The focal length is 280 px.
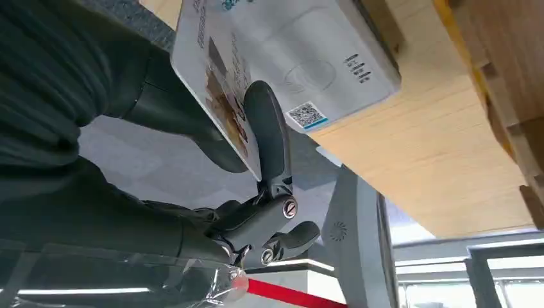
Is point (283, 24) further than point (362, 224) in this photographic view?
No

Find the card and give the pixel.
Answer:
(221, 96)

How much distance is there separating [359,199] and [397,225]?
58.96 inches

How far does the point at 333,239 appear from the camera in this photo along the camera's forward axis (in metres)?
1.227

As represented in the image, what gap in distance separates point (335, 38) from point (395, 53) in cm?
6.0

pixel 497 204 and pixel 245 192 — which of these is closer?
pixel 497 204

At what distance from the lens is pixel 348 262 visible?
3.716ft

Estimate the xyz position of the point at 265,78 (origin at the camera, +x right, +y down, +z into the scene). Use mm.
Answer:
(-5, -49, 175)

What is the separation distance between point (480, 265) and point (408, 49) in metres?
3.344

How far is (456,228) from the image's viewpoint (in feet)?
1.494

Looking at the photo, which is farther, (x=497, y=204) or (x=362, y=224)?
(x=362, y=224)

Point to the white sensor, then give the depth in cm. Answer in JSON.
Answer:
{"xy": [333, 57], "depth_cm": 15.9}

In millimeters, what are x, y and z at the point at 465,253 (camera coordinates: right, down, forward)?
(1840, 935, 2621)

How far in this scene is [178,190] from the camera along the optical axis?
2226 millimetres

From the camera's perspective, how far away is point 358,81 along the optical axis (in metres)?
0.171

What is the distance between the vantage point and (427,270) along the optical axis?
9.744ft

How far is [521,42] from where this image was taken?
0.379 feet

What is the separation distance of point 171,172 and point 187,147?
38.0cm

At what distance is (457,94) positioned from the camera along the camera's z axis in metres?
0.213
